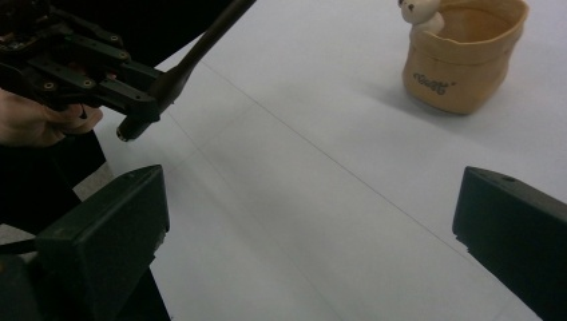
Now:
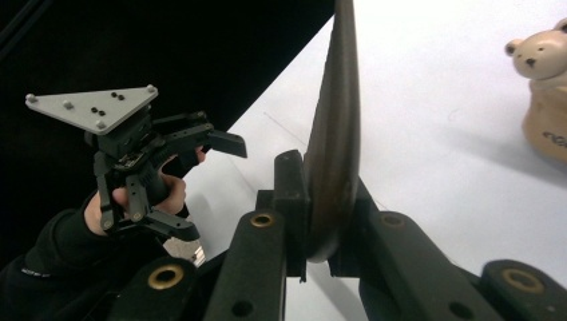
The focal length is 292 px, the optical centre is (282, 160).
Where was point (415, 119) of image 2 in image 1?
[329, 70]
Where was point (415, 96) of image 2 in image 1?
[332, 53]
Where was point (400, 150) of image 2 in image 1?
[314, 91]
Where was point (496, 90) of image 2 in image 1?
[390, 54]
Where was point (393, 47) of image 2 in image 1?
[320, 15]
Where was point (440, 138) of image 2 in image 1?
[346, 84]
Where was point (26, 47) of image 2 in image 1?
out of view
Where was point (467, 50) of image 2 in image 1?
[375, 24]
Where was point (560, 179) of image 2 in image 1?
[419, 113]
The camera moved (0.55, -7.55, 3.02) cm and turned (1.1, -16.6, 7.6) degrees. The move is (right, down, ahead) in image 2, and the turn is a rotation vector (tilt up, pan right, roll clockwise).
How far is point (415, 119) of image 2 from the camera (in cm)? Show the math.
In image 1: (329, 70)
Lens distortion: small
With the camera's turn undone = (329, 70) rotated by (-1.1, 16.6, -7.6) degrees = (408, 57)
Disparity in y = 57 - 119 = -62 px
Pixels from centre = 57 - 160 = -103 px
Depth = (focal length * move down - pixels from centre * move ahead) / disparity = (292 * (-7.55) - (-103) * 3.02) / (-62) = (-2204.6 - (-311.06)) / (-62) = -1893.54 / (-62) = 30.5 cm
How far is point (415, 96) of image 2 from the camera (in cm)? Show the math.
In image 1: (332, 53)
Lens distortion: small
With the camera's turn undone = (332, 53) rotated by (-1.1, 16.6, -7.6) degrees = (409, 38)
Disparity in y = 38 - 96 = -58 px
Pixels from centre = 38 - 160 = -122 px
Depth = (focal length * move down - pixels from centre * move ahead) / disparity = (292 * (-7.55) - (-122) * 3.02) / (-58) = (-2204.6 - (-368.44)) / (-58) = -1836.16 / (-58) = 31.7 cm
